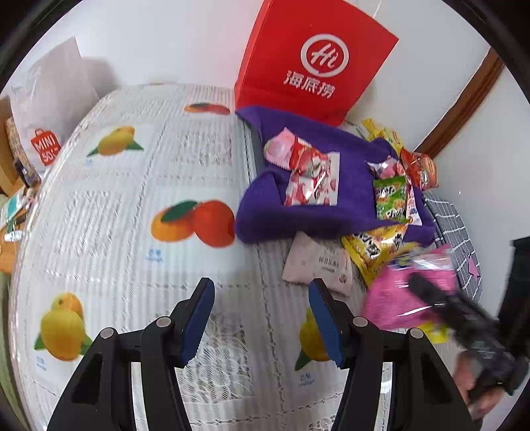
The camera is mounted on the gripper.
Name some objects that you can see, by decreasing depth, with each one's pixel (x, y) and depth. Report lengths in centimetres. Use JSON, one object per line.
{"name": "yellow snack packet", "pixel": [375, 130], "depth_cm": 40.1}
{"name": "red snack packet", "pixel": [421, 170], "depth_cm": 38.2}
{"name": "pink candy packet", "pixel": [391, 167], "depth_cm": 29.3}
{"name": "green snack packet", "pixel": [391, 193], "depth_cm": 26.2}
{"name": "pale pink snack packet", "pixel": [278, 151], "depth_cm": 24.8}
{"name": "pink candy packet", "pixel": [322, 188], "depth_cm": 23.6}
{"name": "red snack packet", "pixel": [305, 160], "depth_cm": 20.7}
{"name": "yellow snack packet", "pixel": [370, 250], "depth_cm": 20.6}
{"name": "pale pink snack packet", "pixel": [306, 260], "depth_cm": 18.9}
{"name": "purple cloth", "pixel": [262, 215], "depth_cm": 17.8}

